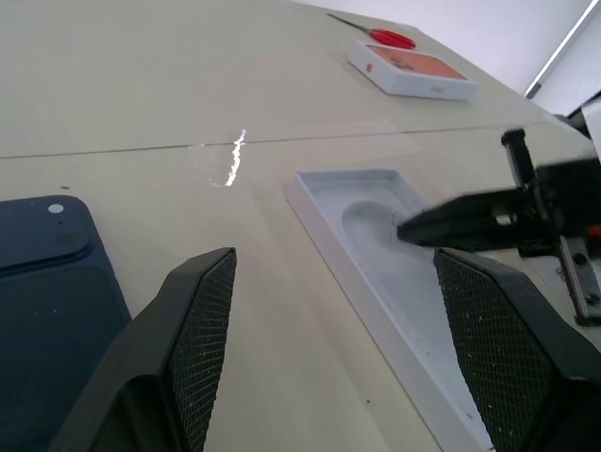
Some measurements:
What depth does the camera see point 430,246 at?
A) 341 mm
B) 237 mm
B
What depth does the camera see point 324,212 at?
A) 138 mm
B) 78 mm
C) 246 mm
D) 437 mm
C
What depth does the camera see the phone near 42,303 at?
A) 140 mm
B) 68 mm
A
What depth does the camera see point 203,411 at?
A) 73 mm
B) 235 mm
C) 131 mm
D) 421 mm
A
